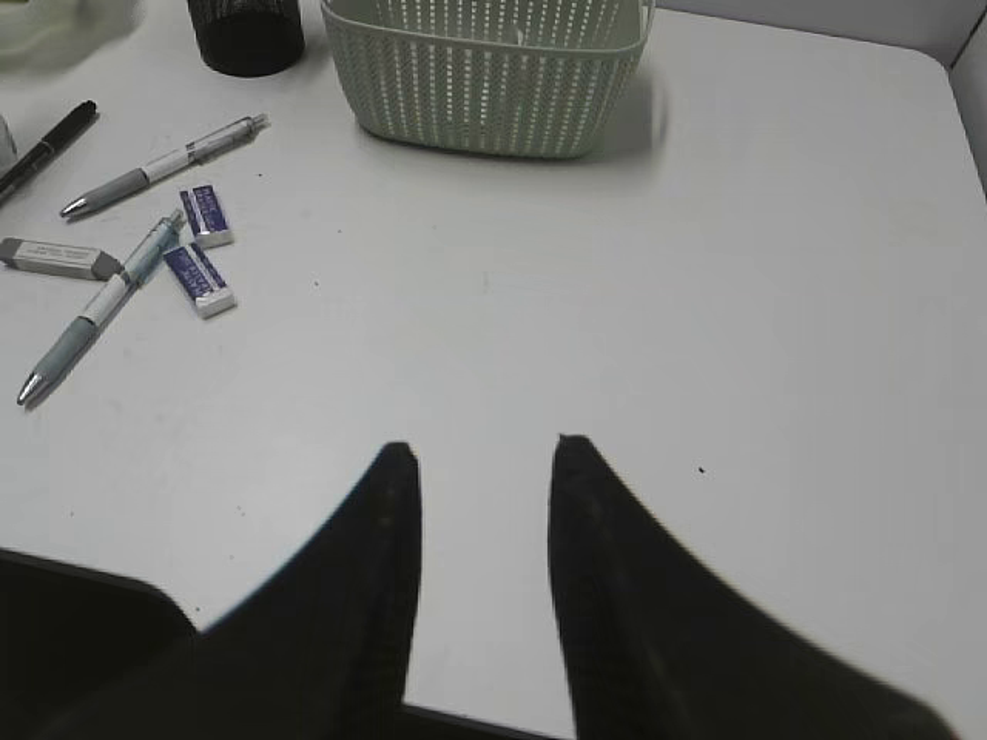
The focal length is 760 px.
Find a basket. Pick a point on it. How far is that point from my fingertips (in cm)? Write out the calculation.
Where the fingertips would meet: pixel (489, 501), depth: about 12.1 cm
Basket: pixel (486, 70), depth: about 45.8 cm
Forward = object depth - fingertip depth = 45.8 - 12.1 = 33.7 cm
Right of the fingertips: about -0.5 cm
Down from the fingertips: about -19.0 cm
Straight-line distance = sqrt(forward^2 + right^2 + down^2) = sqrt(33.7^2 + (-0.5)^2 + (-19.0)^2) = 38.7 cm
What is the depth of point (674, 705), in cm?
5.8
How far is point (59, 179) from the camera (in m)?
0.48
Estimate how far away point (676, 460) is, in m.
0.38
